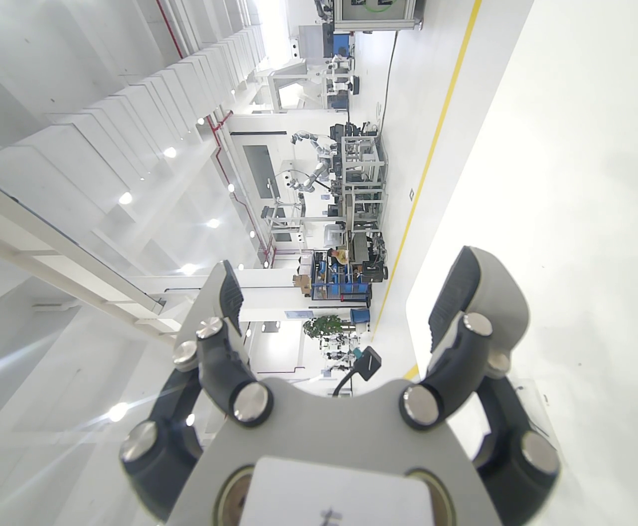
Tell me whether the spot at pixel (288, 113) is closer to the camera than the spot at pixel (540, 242).
no

Tell me whether the spot at pixel (220, 51) is closer to the camera than the spot at pixel (251, 142).
yes

Tell me whether the spot at pixel (254, 275) is closer to the camera than the spot at pixel (367, 198).
no

Estimate depth: the spot at pixel (323, 92). Reply in plain English.
Relative to the camera, the spot at pixel (323, 92) sits at a depth of 602 centimeters.

